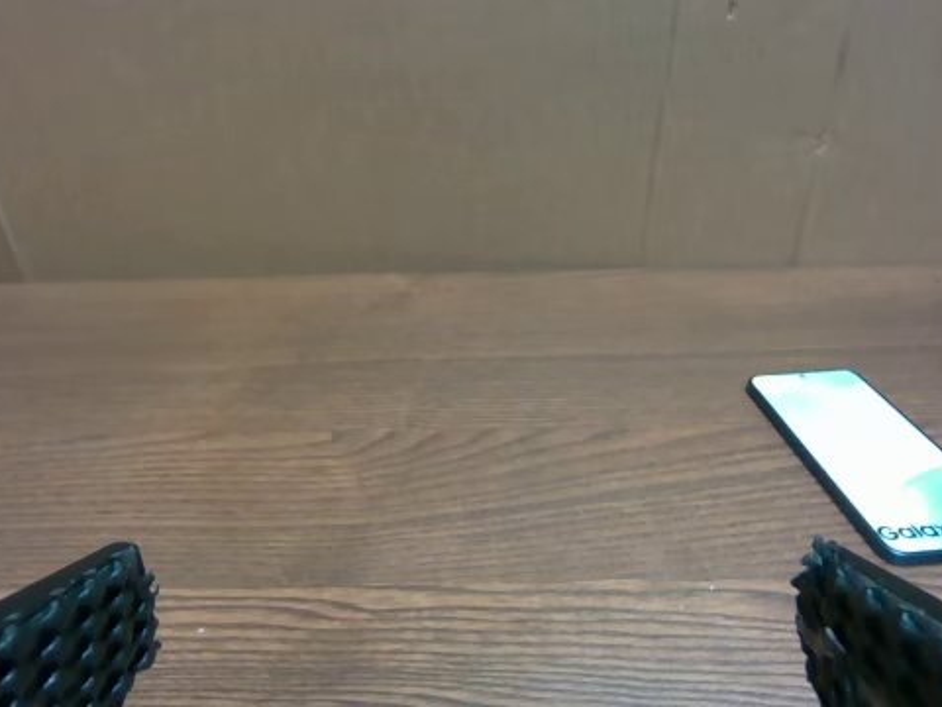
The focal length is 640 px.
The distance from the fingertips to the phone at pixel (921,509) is 32.9 cm.
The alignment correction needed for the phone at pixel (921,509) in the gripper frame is 23.5 cm right and 13.9 cm down.
